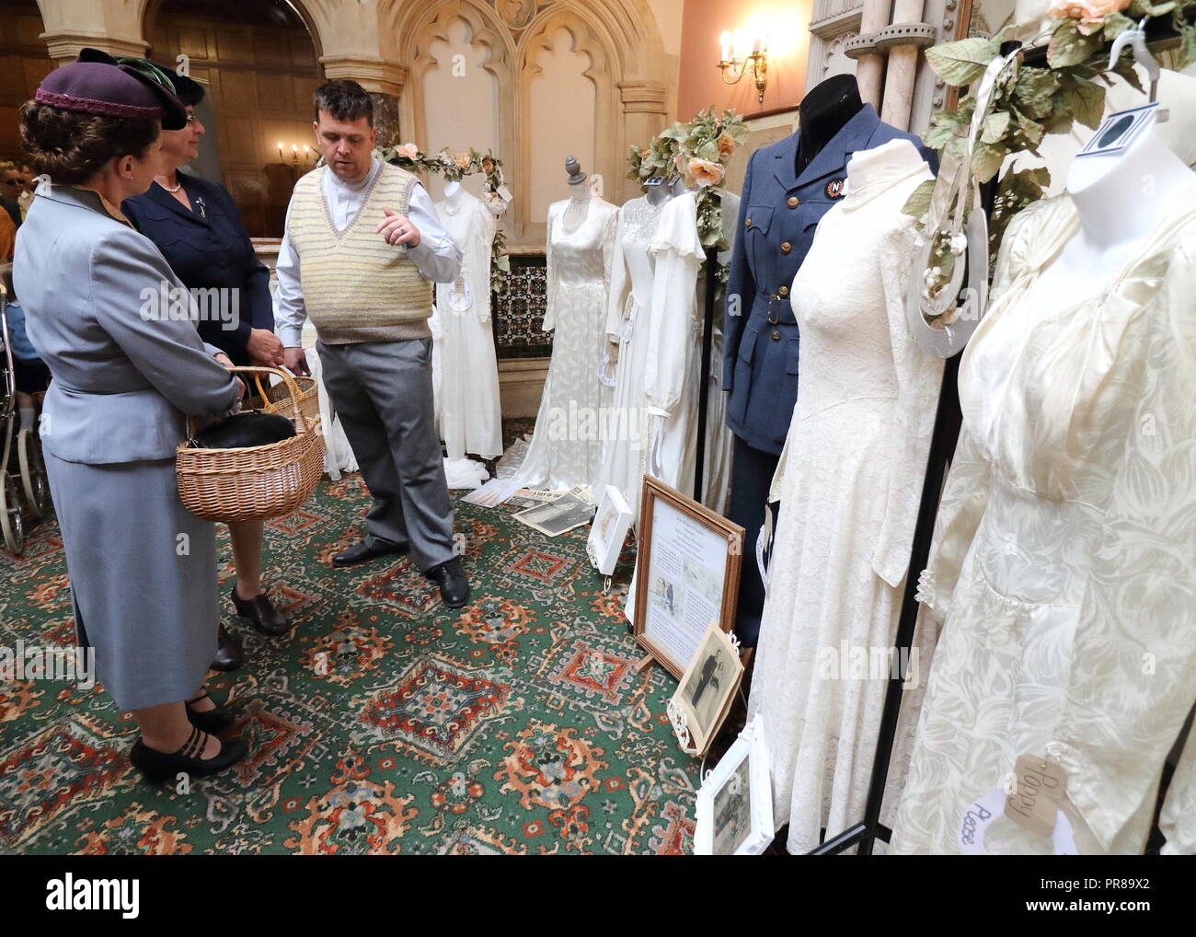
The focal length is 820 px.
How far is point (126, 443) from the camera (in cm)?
175.7
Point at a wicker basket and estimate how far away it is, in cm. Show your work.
Pixel: (254, 469)
Opposite edges: (184, 506), (319, 435)
Apparent size = sqrt((319 - 184)**2 + (506 - 435)**2) = 153 px
Real size ~ 33.7 cm
Depth = focal length * real size / apparent size = 820 * 33.7 / 153 = 180.6 cm
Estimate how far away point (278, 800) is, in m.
2.046
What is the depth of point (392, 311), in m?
2.646
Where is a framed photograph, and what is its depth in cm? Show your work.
Pixel: (683, 573)
Opposite edges: (678, 678), (683, 494)
Apparent size = sqrt((683 - 678)**2 + (678 - 494)**2) = 184 px
Real size ~ 54.6 cm
Depth = focal length * real size / apparent size = 820 * 54.6 / 184 = 243.3 cm
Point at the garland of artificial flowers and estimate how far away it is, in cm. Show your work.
Pixel: (694, 166)
Opposite edges: (689, 122), (720, 283)
Apparent size = sqrt((720 - 689)**2 + (283 - 122)**2) = 164 px
Real size ~ 51.4 cm
Depth = focal length * real size / apparent size = 820 * 51.4 / 164 = 257.0 cm
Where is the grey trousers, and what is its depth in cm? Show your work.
Pixel: (395, 442)
Opposite edges: (366, 343), (429, 569)
Apparent size = sqrt((429 - 366)**2 + (569 - 343)**2) = 235 px
Real size ~ 81.5 cm
Depth = focal length * real size / apparent size = 820 * 81.5 / 235 = 284.4 cm
